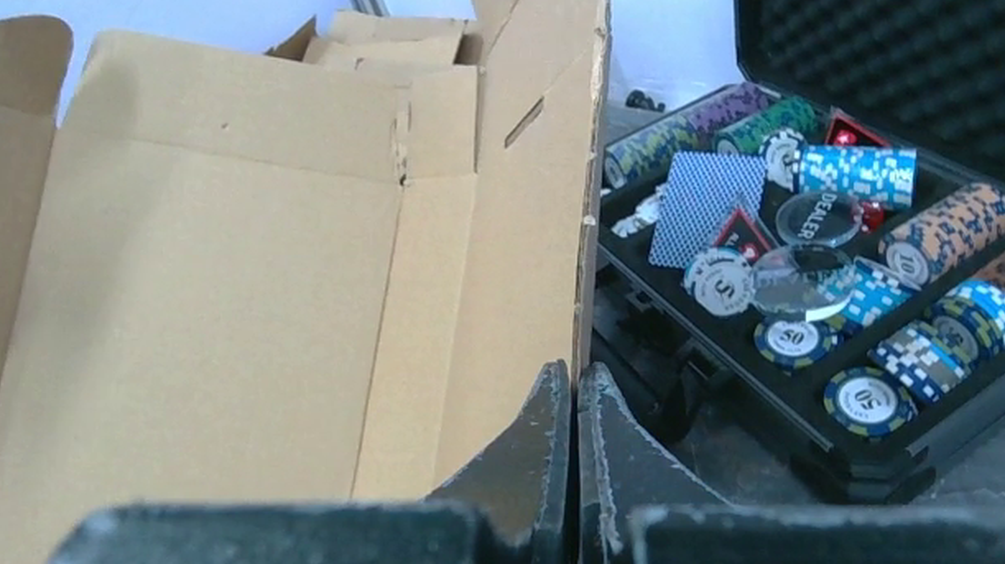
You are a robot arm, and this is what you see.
<question>Which side of the smaller brown cardboard box seen at (260, 265) do I nudge, right or left, so it ends up closer to the middle of the image?</question>
<answer>left</answer>
<question>If the camera pans right, does the poker chip seen at (870, 405) leave the frame earlier or later than whatever is at the centre right now?</question>
<answer>later</answer>
